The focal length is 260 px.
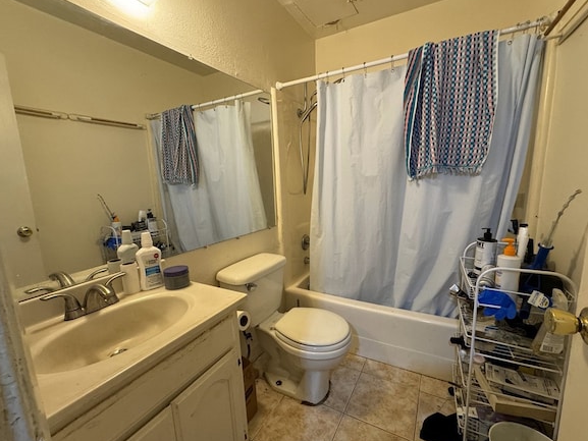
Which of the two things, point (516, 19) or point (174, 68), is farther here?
point (516, 19)

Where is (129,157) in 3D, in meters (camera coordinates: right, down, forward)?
(-0.64, -0.25, 1.06)

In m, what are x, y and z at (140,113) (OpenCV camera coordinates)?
(-0.61, -0.43, 1.08)

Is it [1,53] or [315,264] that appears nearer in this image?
[1,53]

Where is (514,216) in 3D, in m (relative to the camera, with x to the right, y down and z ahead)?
(1.34, -0.02, 1.56)

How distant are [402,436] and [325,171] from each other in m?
1.48

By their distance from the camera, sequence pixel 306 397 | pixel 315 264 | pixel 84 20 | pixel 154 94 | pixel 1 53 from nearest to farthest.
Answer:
pixel 1 53 < pixel 84 20 < pixel 154 94 < pixel 306 397 < pixel 315 264

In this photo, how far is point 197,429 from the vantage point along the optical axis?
0.82 meters

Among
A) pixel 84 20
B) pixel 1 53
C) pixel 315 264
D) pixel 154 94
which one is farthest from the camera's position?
pixel 315 264

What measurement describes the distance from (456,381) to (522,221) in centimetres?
99

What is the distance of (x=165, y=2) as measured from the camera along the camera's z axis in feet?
3.61

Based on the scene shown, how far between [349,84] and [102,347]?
1741 millimetres

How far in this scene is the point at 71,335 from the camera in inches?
31.3

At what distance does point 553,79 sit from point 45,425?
2049 mm

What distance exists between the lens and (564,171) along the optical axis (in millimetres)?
1101

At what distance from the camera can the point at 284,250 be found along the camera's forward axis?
6.31 ft

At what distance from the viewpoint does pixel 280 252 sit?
190 centimetres

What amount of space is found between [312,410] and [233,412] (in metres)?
0.58

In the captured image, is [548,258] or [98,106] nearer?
[98,106]

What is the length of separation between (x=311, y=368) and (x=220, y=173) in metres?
1.13

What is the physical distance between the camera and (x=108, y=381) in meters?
0.57

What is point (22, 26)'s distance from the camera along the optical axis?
0.79 metres

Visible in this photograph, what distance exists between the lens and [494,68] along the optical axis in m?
1.24
